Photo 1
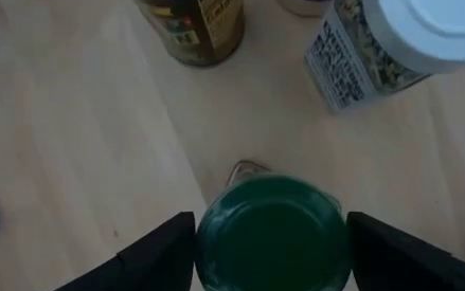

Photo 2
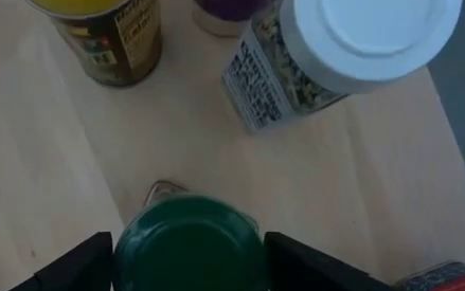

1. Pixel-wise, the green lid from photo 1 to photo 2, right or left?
left
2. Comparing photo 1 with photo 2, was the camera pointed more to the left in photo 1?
yes
